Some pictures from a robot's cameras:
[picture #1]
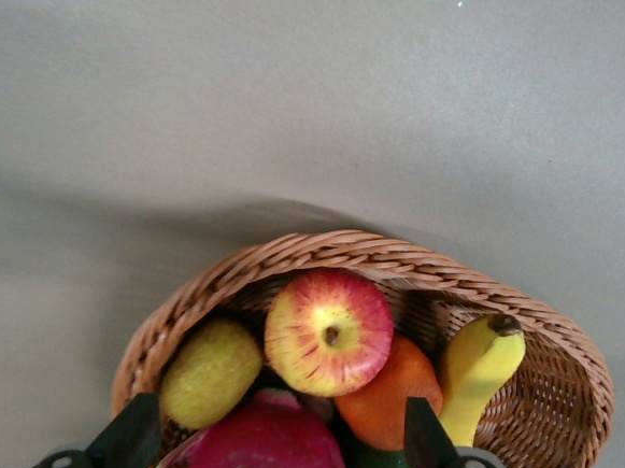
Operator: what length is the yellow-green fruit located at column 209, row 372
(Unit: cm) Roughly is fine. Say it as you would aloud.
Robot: six centimetres
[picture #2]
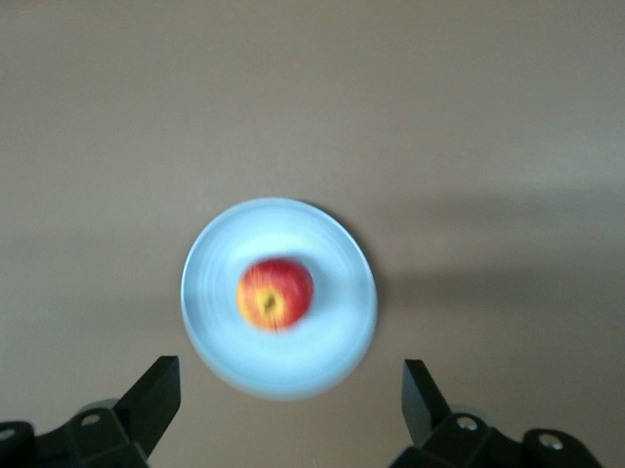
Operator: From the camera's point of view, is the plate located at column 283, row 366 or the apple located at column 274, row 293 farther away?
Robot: the plate
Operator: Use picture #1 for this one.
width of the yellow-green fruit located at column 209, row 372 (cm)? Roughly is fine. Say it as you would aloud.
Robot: four centimetres
